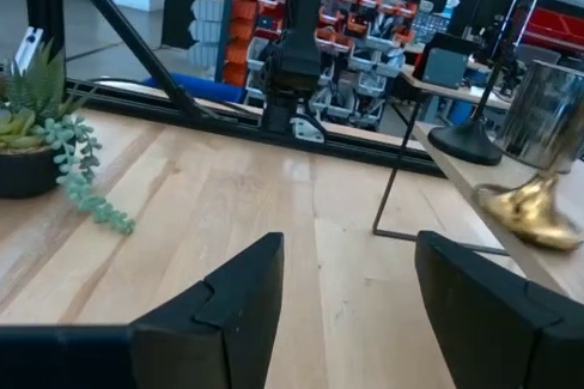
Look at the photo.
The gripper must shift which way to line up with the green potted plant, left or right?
left
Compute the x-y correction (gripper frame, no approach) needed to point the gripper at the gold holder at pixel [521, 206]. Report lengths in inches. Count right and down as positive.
+4.7, +1.7
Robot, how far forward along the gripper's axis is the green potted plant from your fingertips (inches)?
9.8
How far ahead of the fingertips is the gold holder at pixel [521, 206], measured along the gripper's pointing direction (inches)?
4.9
